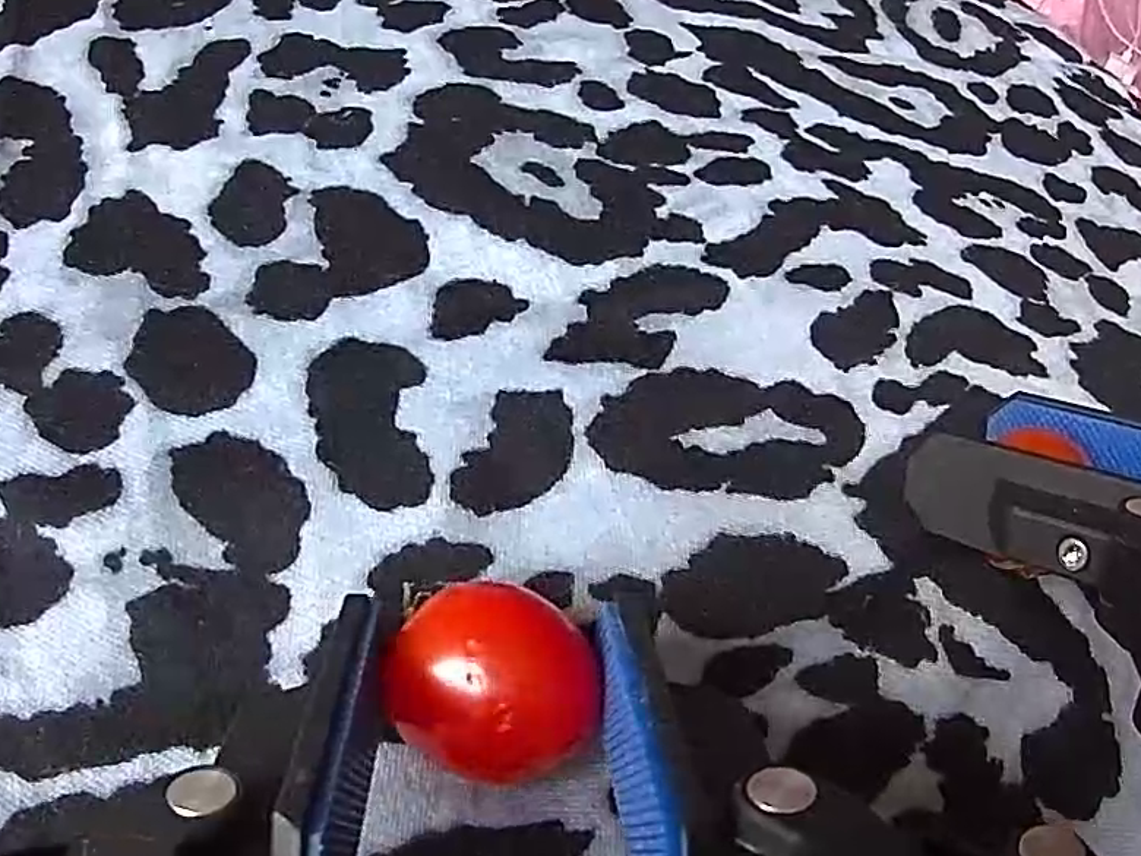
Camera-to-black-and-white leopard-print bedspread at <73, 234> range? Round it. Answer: The depth is 18 centimeters.
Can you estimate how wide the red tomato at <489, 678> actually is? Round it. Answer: Roughly 3 centimeters.
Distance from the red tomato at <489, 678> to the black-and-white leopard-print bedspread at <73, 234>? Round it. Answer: Close to 13 centimeters.
